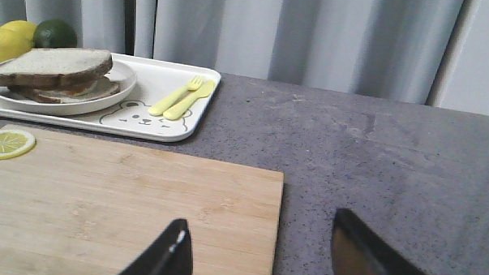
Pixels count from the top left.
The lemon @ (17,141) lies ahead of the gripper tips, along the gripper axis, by 11.9 in.
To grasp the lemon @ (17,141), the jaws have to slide left.
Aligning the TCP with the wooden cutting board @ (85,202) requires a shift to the left.
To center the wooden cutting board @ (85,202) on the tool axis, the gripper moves 6.3 in to the left and 4.6 in down.
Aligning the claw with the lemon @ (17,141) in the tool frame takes 10.3 in to the left and 3.5 in down.
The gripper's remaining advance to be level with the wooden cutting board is 8.8 in.
